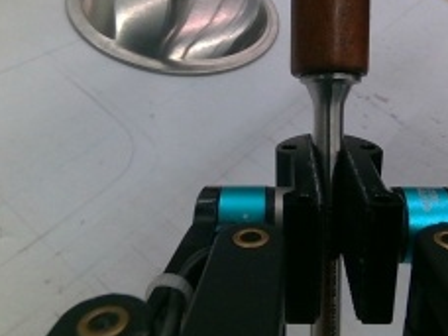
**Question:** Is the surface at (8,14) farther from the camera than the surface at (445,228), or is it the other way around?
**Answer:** The surface at (8,14)

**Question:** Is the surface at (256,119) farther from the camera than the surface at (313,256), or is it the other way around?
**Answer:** The surface at (256,119)

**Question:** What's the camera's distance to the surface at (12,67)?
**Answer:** Roughly 10.1 inches

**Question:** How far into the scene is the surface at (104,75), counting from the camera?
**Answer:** Roughly 10.3 inches

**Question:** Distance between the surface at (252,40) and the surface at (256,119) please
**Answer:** Roughly 2.8 inches

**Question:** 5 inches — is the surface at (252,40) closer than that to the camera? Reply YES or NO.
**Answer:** NO

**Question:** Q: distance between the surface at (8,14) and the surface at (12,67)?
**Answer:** Roughly 2.0 inches

